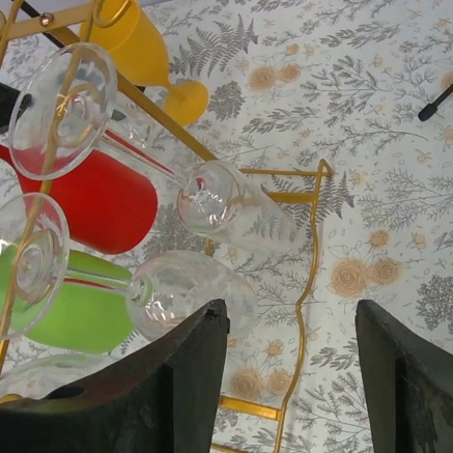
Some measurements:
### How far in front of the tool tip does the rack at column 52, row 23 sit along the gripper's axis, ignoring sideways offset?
roughly 19.8 centimetres

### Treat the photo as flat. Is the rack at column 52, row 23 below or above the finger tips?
above

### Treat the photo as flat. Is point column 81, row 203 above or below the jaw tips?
above

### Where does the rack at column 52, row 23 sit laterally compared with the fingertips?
left by 14.6 centimetres

